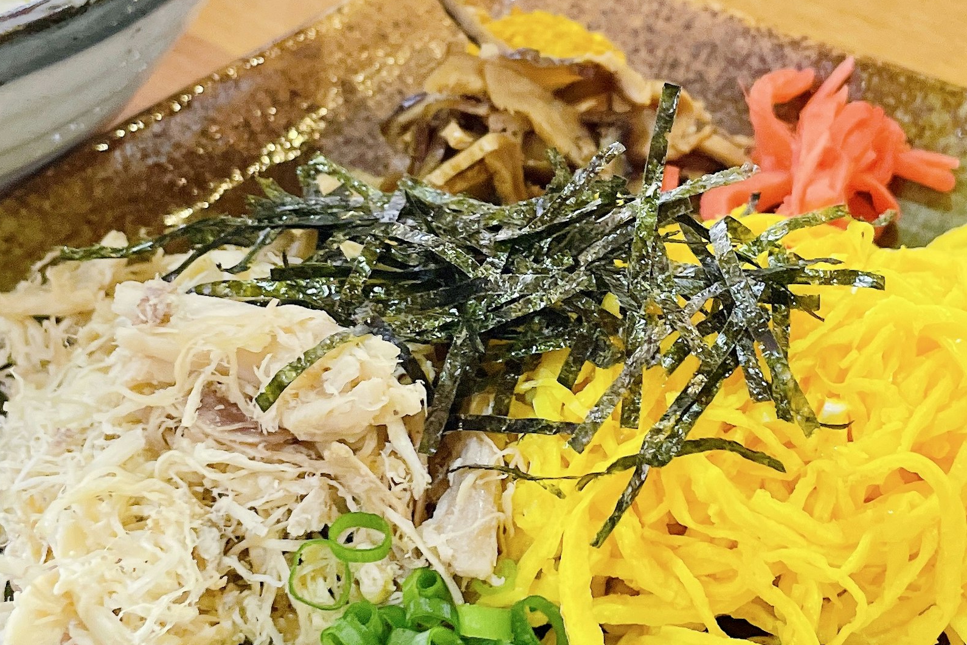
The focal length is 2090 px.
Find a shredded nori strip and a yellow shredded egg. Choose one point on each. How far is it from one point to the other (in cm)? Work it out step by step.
Shredded nori strip: pixel (535, 296), depth ~ 25.5 cm
Yellow shredded egg: pixel (888, 532), depth ~ 23.4 cm
Difference across the image ~ 4.7 cm
Depth difference = 25.5 - 23.4 = 2.1 cm
Straight-line distance = sqrt(difference across the image**2 + depth difference**2) = sqrt(4.7**2 + 2.1**2) = 5.1 cm
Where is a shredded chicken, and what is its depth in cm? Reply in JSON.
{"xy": [163, 499], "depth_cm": 24.0}
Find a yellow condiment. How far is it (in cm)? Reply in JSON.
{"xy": [551, 34], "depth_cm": 30.7}
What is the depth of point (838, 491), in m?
0.240
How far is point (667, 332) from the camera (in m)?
0.252
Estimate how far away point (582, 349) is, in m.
0.256
